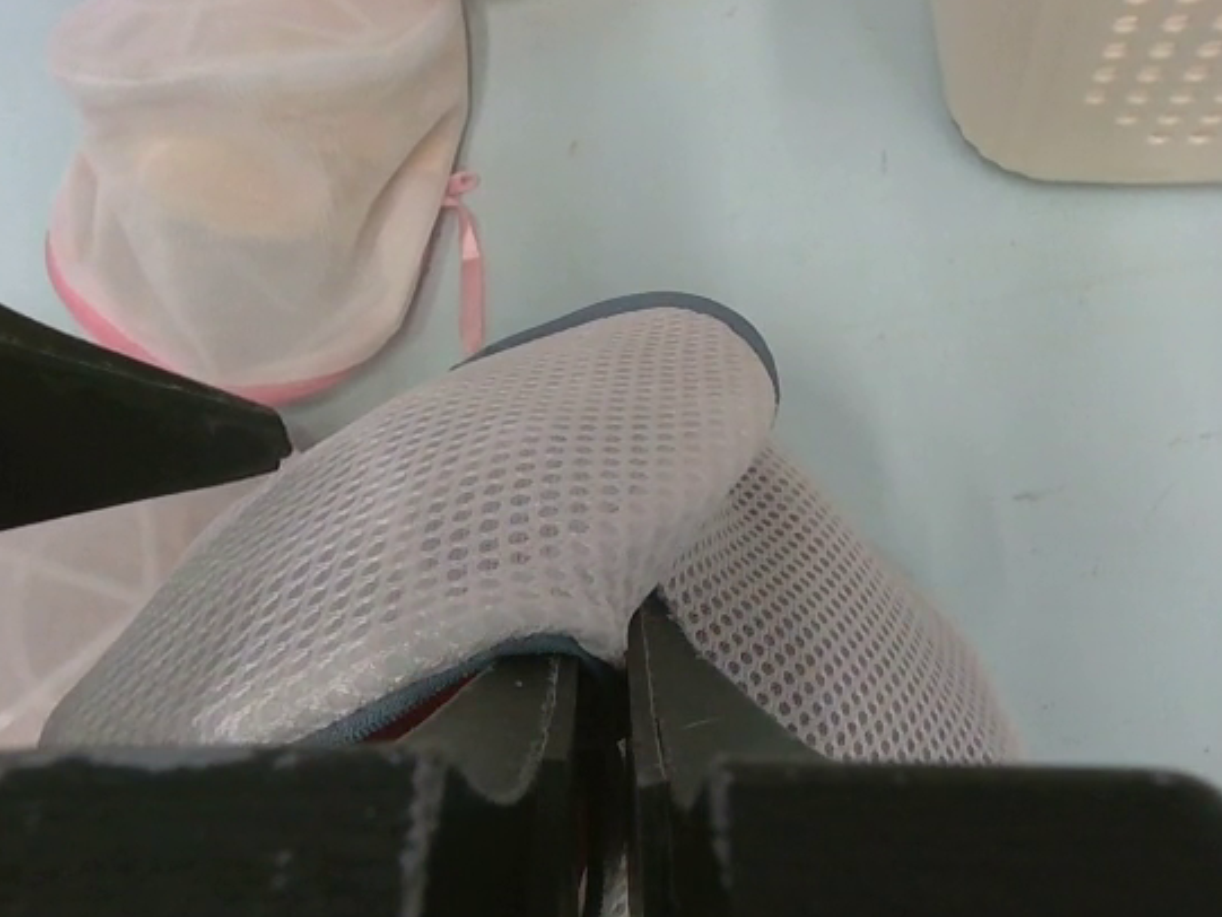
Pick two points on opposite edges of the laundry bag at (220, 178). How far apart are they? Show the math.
Actual size: about 17.0 cm
Endpoints: (66, 178), (466, 178)
Size in the image = 466 - 66 = 400 px
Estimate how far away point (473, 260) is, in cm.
35.2
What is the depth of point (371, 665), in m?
0.106
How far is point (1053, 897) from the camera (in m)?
0.031
